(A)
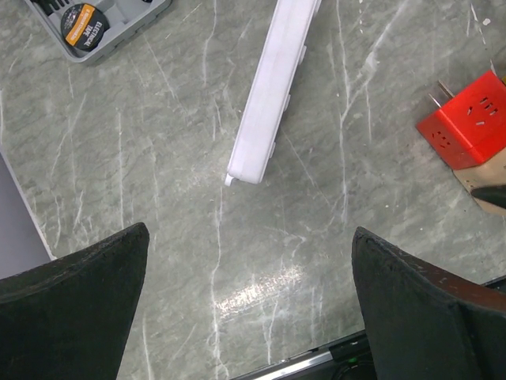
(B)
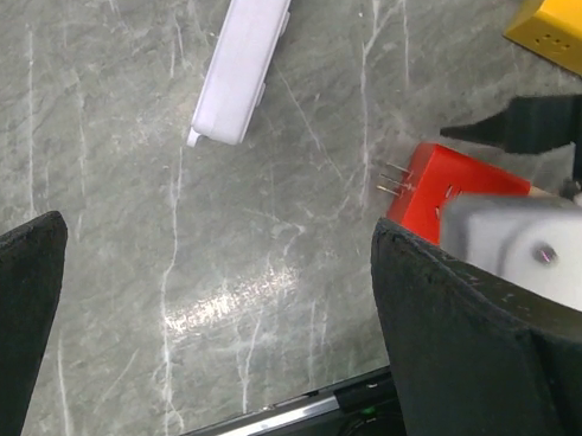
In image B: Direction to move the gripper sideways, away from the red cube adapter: left.
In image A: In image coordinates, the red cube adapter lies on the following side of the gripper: right.
